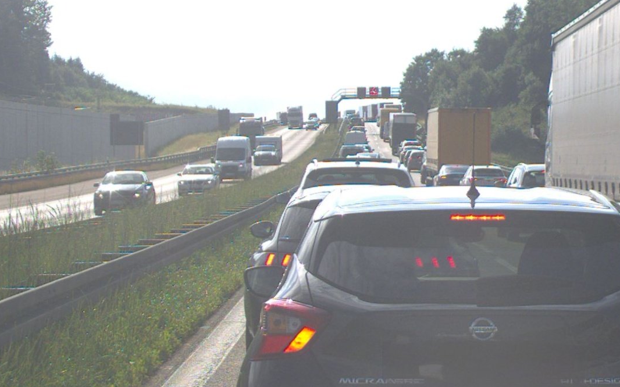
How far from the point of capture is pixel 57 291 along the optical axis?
14.0 m

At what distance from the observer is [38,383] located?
10701 millimetres

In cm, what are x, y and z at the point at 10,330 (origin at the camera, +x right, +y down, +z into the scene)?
(-180, 82, 1207)

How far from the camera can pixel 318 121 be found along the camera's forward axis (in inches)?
272

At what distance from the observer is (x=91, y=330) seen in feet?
42.8

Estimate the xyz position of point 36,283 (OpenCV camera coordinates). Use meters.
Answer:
(-1.85, 0.61, 13.52)

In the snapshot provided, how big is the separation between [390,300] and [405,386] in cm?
29

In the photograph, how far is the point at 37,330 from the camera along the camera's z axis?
41.5 feet

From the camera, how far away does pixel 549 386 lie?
260 inches

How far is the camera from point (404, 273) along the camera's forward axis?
673 cm

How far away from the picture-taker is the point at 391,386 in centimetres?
672

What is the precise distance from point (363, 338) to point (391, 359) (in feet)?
0.40

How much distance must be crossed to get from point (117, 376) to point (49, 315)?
28.9 inches

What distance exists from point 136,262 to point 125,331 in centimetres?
511

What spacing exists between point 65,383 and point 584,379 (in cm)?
573

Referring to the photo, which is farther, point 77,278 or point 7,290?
point 77,278

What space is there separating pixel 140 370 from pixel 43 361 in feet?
11.6

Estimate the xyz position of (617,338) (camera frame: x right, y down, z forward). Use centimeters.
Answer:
(104, 49, 669)

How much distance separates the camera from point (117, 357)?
14.1 meters
